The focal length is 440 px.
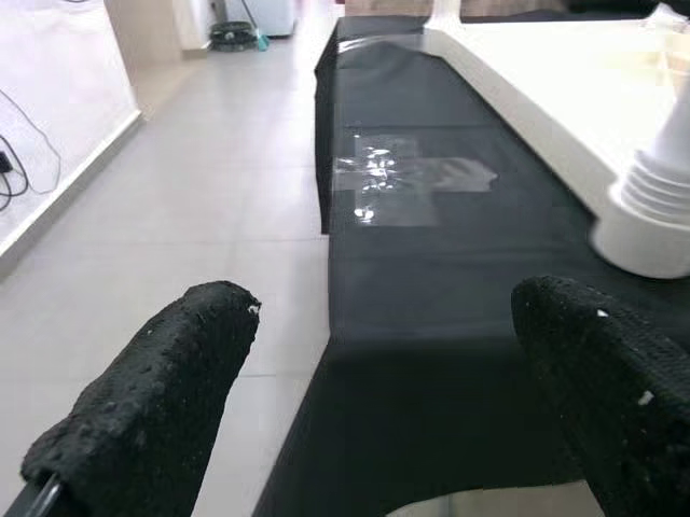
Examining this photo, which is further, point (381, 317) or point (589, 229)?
point (589, 229)

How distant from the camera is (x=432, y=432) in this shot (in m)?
0.242

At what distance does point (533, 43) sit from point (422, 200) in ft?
1.354

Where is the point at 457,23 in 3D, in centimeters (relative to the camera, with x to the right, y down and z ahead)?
(15.1, -34.5, 63.5)

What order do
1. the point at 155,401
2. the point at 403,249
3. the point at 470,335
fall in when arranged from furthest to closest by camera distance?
the point at 403,249 > the point at 470,335 > the point at 155,401

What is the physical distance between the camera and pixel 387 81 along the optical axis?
54.6 cm

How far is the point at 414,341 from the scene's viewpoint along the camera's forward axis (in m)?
0.220

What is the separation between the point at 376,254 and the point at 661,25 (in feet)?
2.080

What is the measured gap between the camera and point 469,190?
334 millimetres

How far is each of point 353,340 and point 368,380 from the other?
0.072 ft

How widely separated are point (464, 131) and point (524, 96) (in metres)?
0.059

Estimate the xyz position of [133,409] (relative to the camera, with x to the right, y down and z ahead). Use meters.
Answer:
(-0.028, 0.019, 0.058)

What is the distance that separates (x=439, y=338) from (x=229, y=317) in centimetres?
15.0

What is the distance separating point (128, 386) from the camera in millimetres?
62

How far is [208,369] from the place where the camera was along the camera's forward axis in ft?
0.257

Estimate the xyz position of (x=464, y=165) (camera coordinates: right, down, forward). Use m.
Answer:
(0.092, -0.081, 0.365)

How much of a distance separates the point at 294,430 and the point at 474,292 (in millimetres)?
122

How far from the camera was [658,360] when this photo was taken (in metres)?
0.063

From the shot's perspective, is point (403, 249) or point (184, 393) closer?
point (184, 393)

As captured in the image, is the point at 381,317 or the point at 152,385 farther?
the point at 381,317

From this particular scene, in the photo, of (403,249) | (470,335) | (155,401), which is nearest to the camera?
(155,401)

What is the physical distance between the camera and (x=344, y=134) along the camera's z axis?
1.378ft

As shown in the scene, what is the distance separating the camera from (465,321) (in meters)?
0.228
